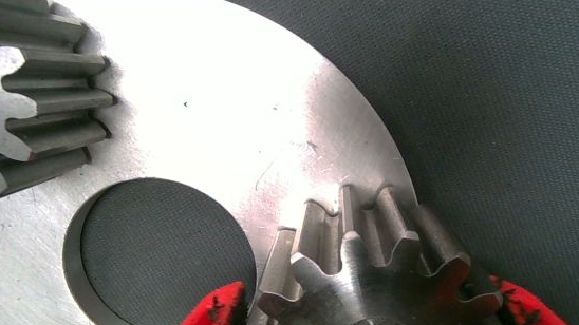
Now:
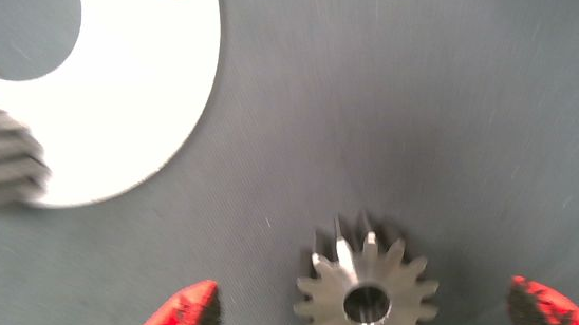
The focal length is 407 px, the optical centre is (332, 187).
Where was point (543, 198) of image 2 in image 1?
out of view
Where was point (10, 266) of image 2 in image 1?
out of view
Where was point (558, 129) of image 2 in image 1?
out of view
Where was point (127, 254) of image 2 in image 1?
out of view
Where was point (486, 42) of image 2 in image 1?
out of view
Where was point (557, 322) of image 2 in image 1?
on the gripper
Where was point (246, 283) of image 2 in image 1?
out of view
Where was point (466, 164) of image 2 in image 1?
out of view
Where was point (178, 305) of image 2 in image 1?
on the gripper
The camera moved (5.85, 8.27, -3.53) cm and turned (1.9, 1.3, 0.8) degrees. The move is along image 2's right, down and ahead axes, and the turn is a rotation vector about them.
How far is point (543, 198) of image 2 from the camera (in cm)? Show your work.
Same point in image 1: out of view, so can't triangulate
Estimated depth ≈ 16.5 cm
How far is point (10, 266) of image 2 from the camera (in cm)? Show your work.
Same point in image 1: out of view, so can't triangulate
Estimated depth ≈ 16.5 cm
